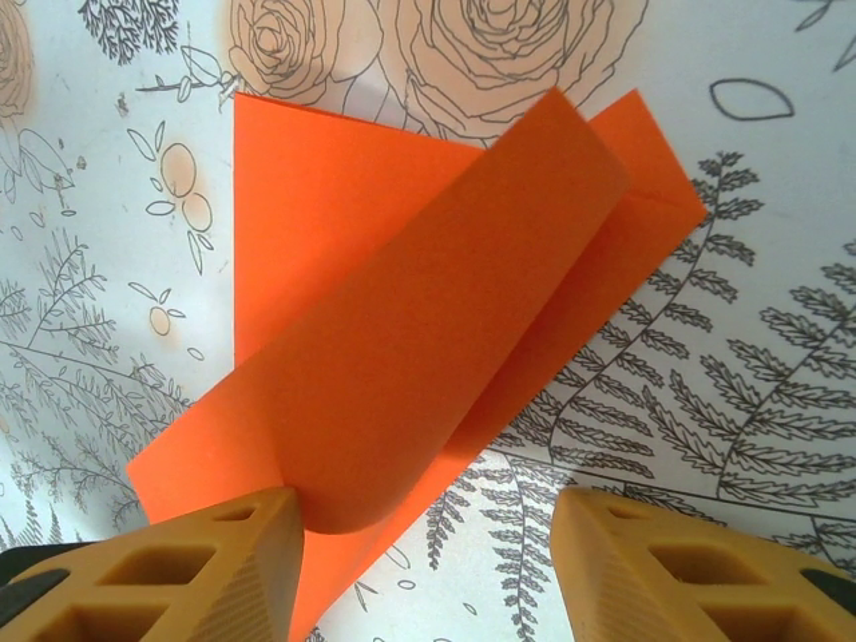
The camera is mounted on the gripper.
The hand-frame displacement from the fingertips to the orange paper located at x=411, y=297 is 0 centimeters to the left, 4 centimeters up and 0 centimeters back.
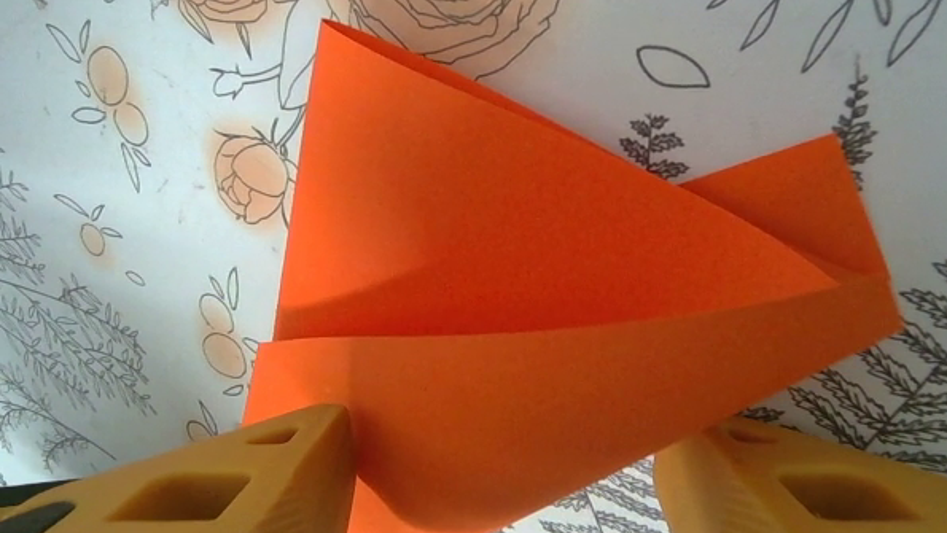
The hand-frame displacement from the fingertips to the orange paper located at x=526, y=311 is 0 centimeters to the right, 2 centimeters up and 0 centimeters forward.
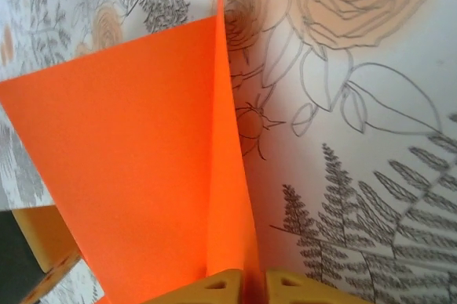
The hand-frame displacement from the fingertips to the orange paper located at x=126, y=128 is 5 centimeters to the left, 4 centimeters up and 4 centimeters forward.
